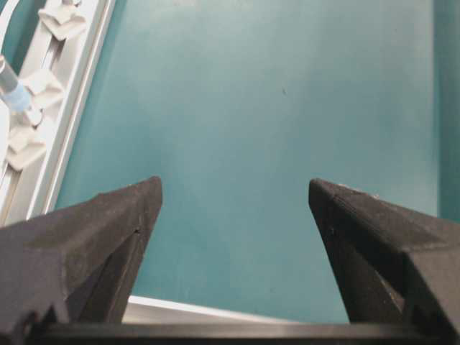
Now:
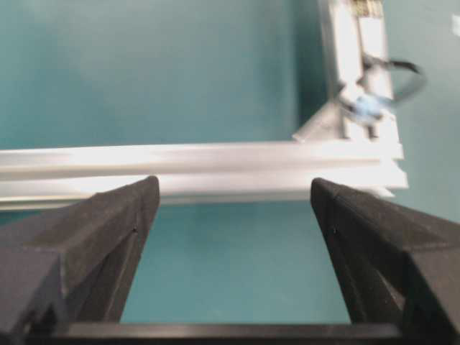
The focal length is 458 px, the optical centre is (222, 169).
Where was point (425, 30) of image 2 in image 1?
out of view
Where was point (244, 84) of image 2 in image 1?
hidden
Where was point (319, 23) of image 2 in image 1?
out of view
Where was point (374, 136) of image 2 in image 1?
out of view
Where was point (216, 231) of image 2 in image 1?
out of view
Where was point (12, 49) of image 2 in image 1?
[122, 150]
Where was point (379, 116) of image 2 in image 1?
out of view
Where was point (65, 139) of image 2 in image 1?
[165, 274]
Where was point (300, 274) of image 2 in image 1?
out of view
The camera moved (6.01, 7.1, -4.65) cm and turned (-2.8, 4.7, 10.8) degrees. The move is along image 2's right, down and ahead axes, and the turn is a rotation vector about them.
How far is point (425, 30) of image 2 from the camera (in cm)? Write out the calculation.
Same point in image 1: out of view, so can't triangulate
Depth ≈ 34.0 cm
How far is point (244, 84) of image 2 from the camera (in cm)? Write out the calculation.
Same point in image 1: hidden, so can't triangulate
Depth ≈ 31.5 cm
